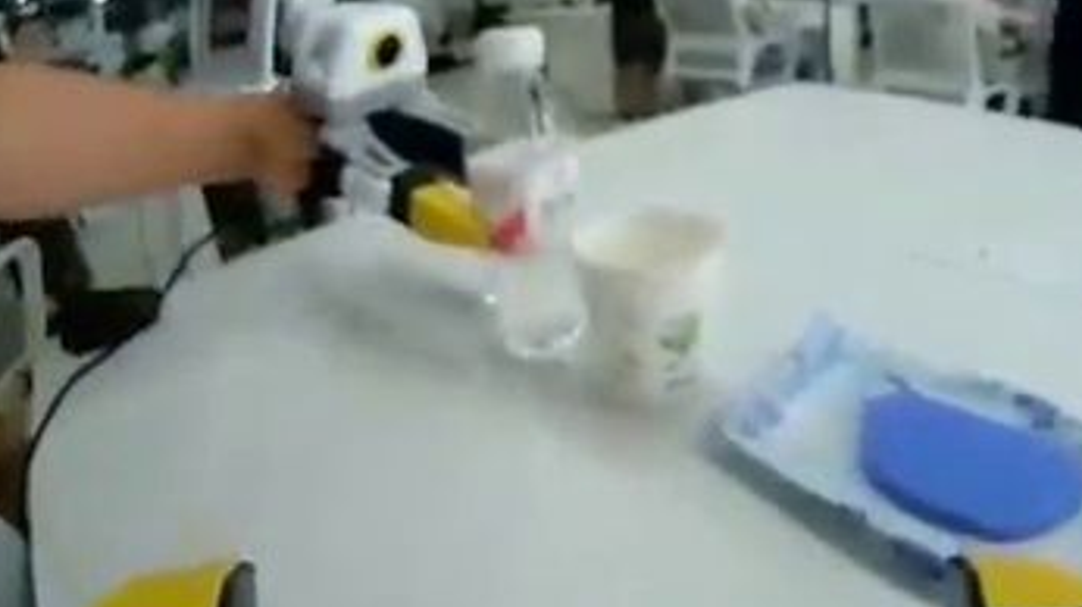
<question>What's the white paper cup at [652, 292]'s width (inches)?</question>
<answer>2.1 inches or so.</answer>
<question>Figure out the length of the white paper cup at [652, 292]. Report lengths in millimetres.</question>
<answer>I'd say 94 millimetres.</answer>
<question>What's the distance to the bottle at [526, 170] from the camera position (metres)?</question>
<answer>0.324 metres.</answer>
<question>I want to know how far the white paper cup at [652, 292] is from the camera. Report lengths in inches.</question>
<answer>Roughly 11.1 inches from the viewpoint.</answer>
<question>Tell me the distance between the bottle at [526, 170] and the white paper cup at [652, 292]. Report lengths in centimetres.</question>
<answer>The distance is about 9.3 centimetres.</answer>
